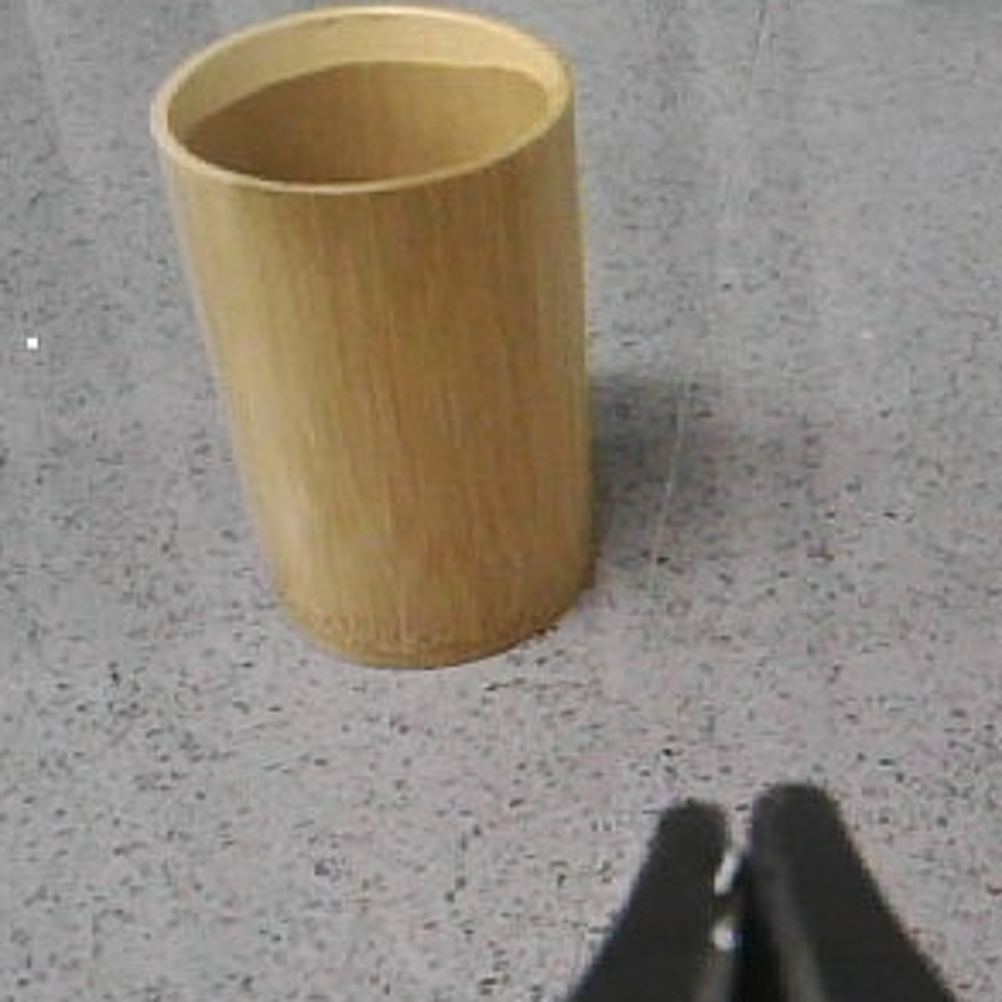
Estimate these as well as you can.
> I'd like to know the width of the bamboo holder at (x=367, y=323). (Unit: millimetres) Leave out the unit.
77
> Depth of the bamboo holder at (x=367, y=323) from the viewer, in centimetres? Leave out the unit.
32.5
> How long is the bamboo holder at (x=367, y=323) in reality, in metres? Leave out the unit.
0.146
